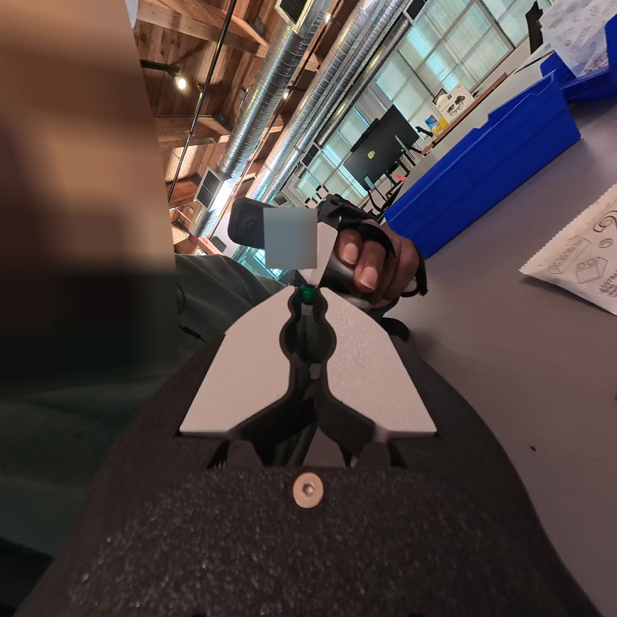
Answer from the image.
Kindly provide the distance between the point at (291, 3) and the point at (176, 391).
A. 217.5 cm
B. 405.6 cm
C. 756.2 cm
B.

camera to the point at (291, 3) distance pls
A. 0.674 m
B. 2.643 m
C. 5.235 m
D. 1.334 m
B.

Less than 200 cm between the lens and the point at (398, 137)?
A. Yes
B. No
B.

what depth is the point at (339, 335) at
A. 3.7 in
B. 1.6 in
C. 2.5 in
A.

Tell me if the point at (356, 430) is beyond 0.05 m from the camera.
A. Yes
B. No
A.

